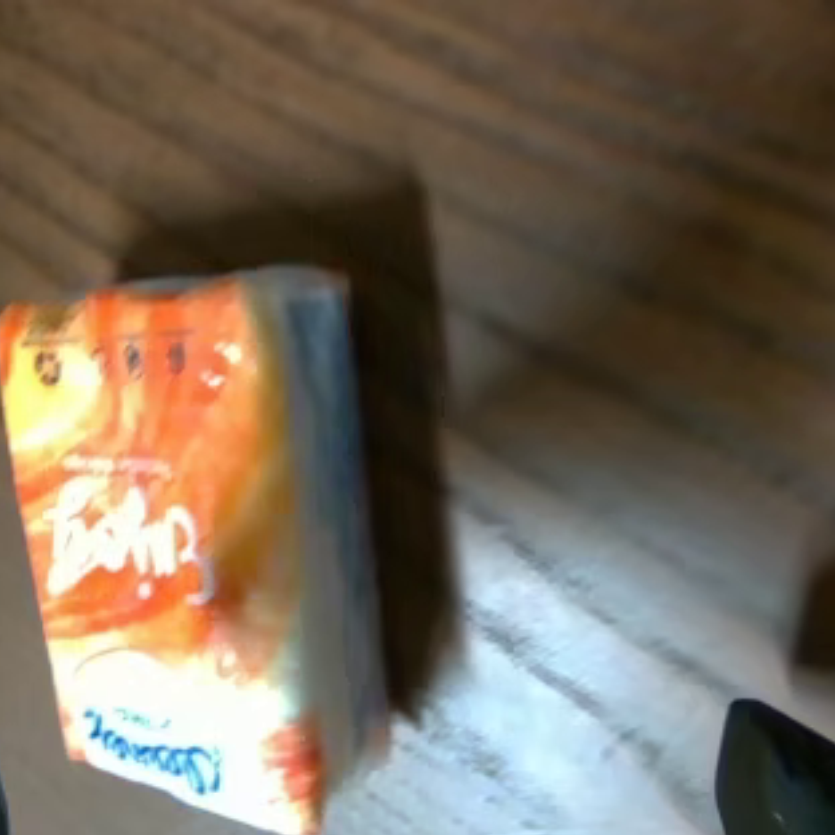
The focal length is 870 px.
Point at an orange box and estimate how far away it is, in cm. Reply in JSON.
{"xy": [177, 378], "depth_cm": 9.9}
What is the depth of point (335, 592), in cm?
11.0
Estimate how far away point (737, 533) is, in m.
0.099
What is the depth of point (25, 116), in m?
0.140
